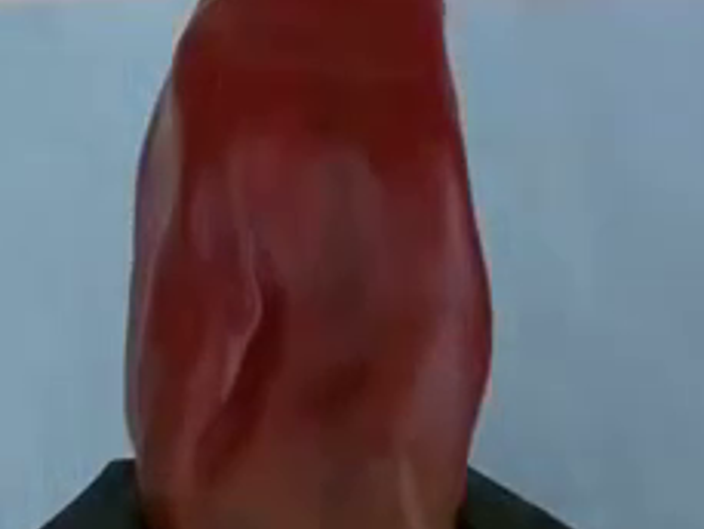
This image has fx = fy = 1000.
> Find how much deeper pixel <127, 161> is than pixel <318, 35> in this image. (in centimetres)
21.1
> What depth would a depth sensor at the camera report for the long red pepper at pixel <312, 296>? (in centimetres)
8.6
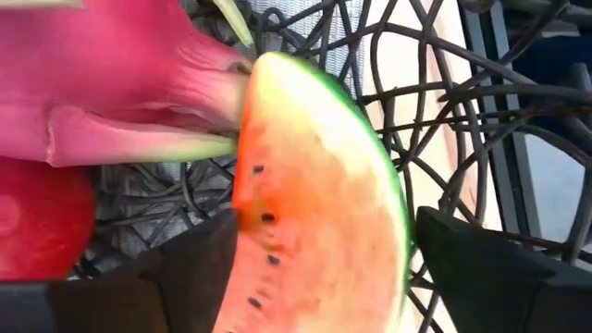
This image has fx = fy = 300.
> Find how much deeper the watermelon slice at pixel <318, 203> is than pixel <520, 263> in this image. (in centimetres)
3.2
> What depth would a depth sensor at the camera report for pixel <534, 245>? (in centimetres)
17.6
